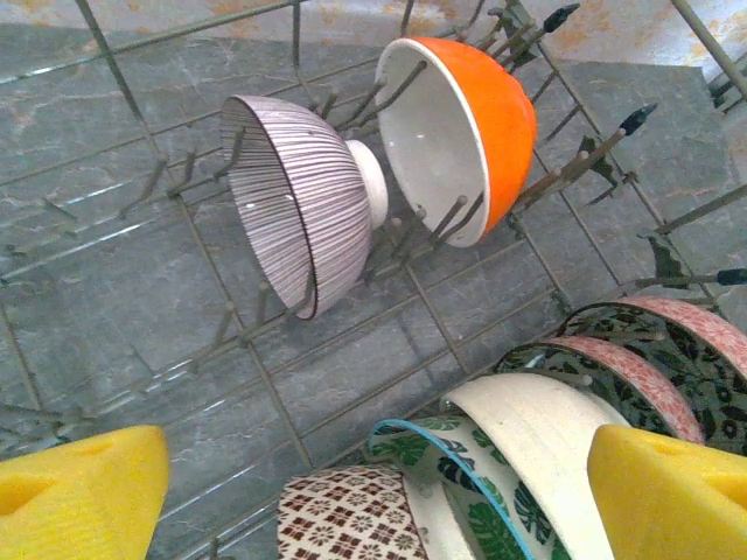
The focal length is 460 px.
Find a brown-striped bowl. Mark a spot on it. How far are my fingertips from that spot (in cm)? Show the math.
Where the fingertips would meet: pixel (380, 447), depth ≈ 9.3 cm
Brown-striped bowl: pixel (297, 198), depth ≈ 17.8 cm
Ahead = object depth - fingertip depth = 17.8 - 9.3 = 8.5 cm
Right of the fingertips ≈ -3.2 cm
Down from the fingertips ≈ -6.5 cm
Distance = sqrt(ahead^2 + right^2 + down^2) = sqrt(8.5^2 + (-3.2)^2 + (-6.5)^2) = 11.2 cm
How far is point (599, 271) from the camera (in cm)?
36.3
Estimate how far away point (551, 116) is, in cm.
40.0
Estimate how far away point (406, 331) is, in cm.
32.0
